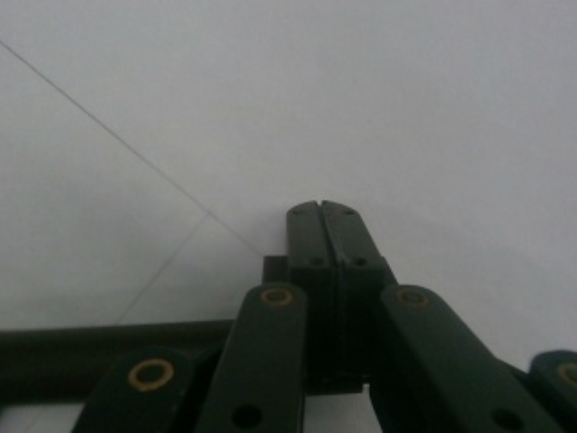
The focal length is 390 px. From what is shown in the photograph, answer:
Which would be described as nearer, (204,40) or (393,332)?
(393,332)

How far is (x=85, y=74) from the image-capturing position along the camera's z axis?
4.74 inches

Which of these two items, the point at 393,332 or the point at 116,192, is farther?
the point at 116,192

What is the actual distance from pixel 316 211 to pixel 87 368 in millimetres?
66

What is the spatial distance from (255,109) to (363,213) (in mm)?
45

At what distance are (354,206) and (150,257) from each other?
2.39 inches

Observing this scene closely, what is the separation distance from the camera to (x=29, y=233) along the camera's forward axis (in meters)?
0.114

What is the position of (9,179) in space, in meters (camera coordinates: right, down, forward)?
(-0.084, -0.011, 0.116)

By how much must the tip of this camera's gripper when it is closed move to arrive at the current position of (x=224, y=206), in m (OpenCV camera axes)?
(-0.026, -0.011, 0.002)

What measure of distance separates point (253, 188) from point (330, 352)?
0.179 feet

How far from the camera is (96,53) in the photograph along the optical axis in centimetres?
12.1

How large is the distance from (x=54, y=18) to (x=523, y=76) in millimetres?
147

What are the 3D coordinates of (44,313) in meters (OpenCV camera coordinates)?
(-0.070, 0.028, 0.111)

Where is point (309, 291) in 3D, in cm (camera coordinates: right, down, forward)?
(0.4, 1.4, 7.5)

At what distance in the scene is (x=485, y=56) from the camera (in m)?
0.119

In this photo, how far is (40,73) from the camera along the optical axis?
121 mm

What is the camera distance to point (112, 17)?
12.3 cm

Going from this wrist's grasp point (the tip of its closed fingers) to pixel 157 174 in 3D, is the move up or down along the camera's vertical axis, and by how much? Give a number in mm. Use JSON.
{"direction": "up", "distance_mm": 21}

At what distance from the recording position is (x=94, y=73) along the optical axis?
12.0 centimetres

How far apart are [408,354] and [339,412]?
0.040 meters

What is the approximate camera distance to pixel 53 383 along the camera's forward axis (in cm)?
8.8

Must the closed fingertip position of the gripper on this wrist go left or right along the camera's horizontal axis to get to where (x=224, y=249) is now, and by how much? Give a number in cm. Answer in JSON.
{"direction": "left", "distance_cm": 2.6}

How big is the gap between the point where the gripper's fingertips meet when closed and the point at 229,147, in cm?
3.9

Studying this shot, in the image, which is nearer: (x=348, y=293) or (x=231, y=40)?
(x=348, y=293)

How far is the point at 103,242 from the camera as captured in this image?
113mm
